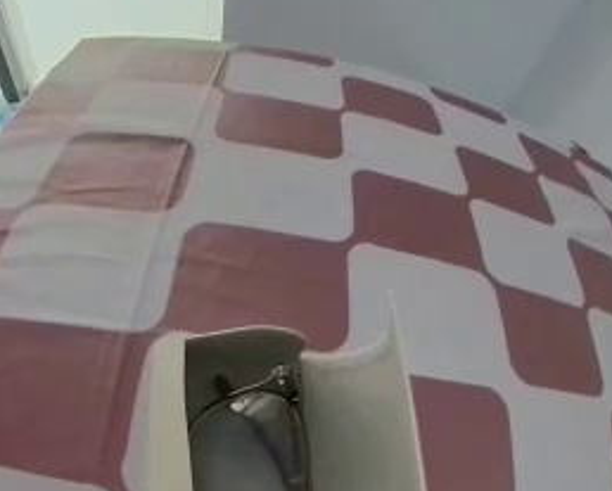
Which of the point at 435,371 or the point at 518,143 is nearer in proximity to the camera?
the point at 435,371

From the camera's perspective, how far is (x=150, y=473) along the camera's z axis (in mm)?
101

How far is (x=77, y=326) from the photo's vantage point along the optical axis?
0.451 feet

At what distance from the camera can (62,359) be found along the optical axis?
0.126 meters

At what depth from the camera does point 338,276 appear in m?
0.184

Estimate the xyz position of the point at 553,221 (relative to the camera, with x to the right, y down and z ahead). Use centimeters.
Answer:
(19.9, -3.0, 27.4)

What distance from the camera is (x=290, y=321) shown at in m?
0.161

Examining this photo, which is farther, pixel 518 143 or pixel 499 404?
pixel 518 143

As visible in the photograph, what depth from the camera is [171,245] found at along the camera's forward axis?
0.573 ft

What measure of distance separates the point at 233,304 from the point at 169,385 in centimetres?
4.9

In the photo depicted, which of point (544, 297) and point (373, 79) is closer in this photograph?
point (544, 297)

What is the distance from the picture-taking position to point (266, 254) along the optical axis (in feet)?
0.598

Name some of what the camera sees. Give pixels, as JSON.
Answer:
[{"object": "cream glasses case", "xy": [364, 449]}]

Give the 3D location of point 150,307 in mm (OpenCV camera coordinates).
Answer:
(-70, 25, 151)

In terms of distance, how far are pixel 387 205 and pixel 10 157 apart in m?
0.241

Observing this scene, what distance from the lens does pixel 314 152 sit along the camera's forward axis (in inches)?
9.61

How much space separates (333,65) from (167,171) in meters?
0.209

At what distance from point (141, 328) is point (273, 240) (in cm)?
8.1
